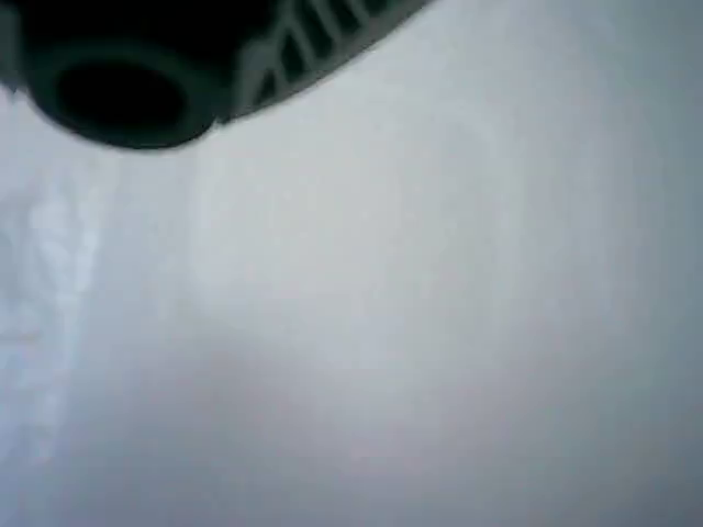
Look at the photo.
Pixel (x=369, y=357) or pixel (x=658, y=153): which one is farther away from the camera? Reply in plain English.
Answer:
Probably pixel (x=369, y=357).
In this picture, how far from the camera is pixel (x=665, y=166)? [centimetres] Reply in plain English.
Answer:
I'd estimate 17.1 cm.
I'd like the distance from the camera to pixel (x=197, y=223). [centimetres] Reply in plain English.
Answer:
Pixel (x=197, y=223) sits about 18.8 cm away.
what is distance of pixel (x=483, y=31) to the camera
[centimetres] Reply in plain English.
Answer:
Looks like 15.6 cm.
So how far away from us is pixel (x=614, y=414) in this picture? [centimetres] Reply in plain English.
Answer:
Depth: 21.6 cm.
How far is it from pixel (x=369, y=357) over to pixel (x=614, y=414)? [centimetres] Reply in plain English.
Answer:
Close to 10.9 cm.
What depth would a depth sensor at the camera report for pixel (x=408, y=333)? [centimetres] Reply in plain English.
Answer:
Pixel (x=408, y=333) sits about 20.4 cm away.
